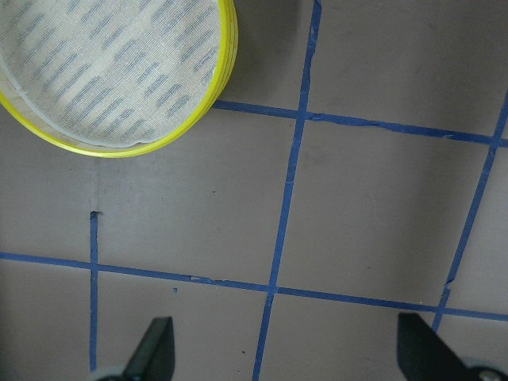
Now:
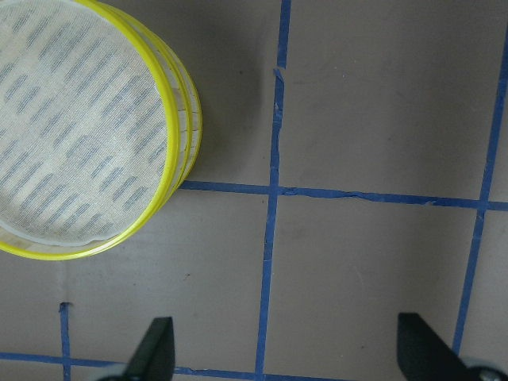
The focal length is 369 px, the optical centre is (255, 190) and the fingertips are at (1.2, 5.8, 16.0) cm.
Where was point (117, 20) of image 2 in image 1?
out of view
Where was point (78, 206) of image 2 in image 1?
[123, 111]
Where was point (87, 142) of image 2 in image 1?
[136, 46]
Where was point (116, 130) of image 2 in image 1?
[165, 36]
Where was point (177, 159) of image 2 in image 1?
[224, 68]
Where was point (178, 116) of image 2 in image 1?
[230, 24]
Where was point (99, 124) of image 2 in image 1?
[149, 28]
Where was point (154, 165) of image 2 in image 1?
[199, 74]
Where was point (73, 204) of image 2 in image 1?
[118, 108]
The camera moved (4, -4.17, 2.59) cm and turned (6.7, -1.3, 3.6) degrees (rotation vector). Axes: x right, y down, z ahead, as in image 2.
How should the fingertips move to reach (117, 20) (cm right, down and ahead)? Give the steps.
Same point in image 1: out of view, so can't triangulate
Depth by eye: about 26.9 cm
Right of the camera = (x - centre x) * depth / focal length = (117 - 255) * 26.9 / 369 = -10.1 cm
Down from the camera = (y - centre y) * depth / focal length = (20 - 190) * 26.9 / 369 = -12.4 cm
From the fingertips = (right, down, depth) - fingertips = (-10.1, -12.4, 26.9) - (1.2, 5.8, 16.0) = (-11.3, -18.2, 10.9) cm
Between the fingers? no
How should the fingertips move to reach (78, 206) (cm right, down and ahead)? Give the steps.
Same point in image 1: (123, 111)
Lens distortion: small
Without the rotation = (123, 111) rotated by (-6.7, 1.3, -3.6) degrees = (131, 164)
Parallax in x = 131 - 78 = 53 px
Pixels from centre = 131 - 255 = -124 px
Depth = (focal length * move right - pixels from centre * move ahead) / parallax = (369 * 4 - (-124) * 2.59) / 53 = (1476 - (-321.16)) / 53 = 1797.16 / 53 = 33.9 cm
Right of the camera = (x - centre x) * depth / focal length = (78 - 255) * 33.9 / 369 = -16.3 cm
Down from the camera = (y - centre y) * depth / focal length = (206 - 190) * 33.9 / 369 = 1.5 cm
From the fingertips = (right, down, depth) - fingertips = (-16.3, 1.5, 33.9) - (1.2, 5.8, 16.0) = (-17.5, -4.3, 17.9) cm
Between the fingers? no
